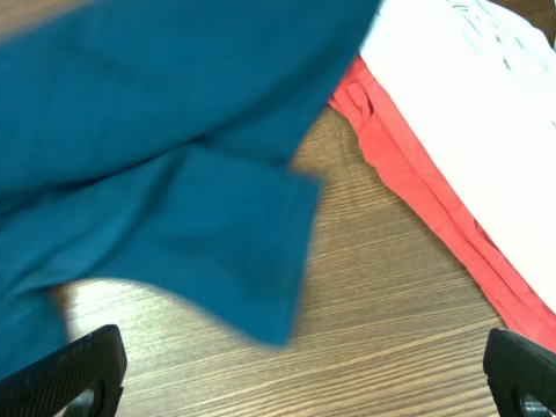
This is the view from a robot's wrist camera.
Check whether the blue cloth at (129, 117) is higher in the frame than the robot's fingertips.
Yes.
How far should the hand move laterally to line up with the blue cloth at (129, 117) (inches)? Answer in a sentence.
It comes to 6.9 inches to the left.
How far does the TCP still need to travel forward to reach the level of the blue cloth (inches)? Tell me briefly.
Roughly 11.1 inches.
